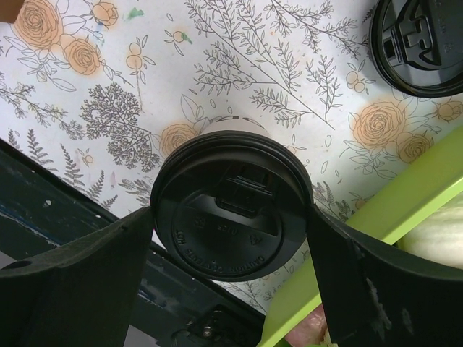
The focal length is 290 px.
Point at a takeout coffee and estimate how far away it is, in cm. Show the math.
Pixel: (217, 246)
Opposite edges: (151, 191), (305, 218)
Span in pixels = sqrt((305 - 151)^2 + (218 - 191)^2) = 156 px
Real span: about 8.2 cm
Depth = focal length * real span / span in pixels = 290 * 8.2 / 156 = 15.2 cm
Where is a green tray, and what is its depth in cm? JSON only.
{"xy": [406, 210], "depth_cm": 19.5}
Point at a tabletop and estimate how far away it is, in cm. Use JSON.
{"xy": [254, 73], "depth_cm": 22.8}
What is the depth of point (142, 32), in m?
0.22
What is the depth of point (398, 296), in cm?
6.7
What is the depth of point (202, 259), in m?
0.16
